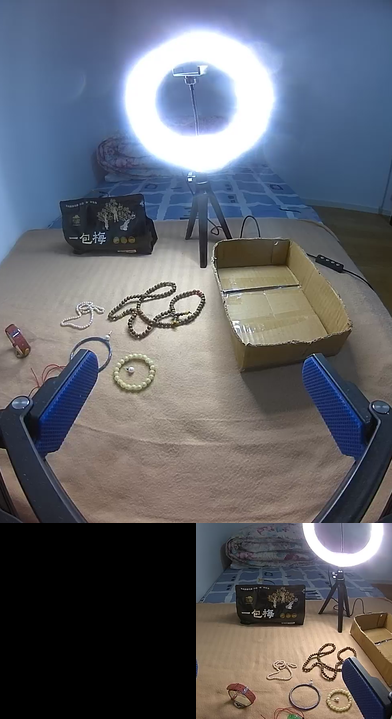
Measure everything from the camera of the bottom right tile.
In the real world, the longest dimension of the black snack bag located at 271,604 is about 239 mm.
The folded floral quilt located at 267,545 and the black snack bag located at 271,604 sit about 790 mm from each other.
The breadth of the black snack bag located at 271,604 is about 130 mm.
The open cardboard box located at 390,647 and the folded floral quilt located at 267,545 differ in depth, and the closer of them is the open cardboard box.
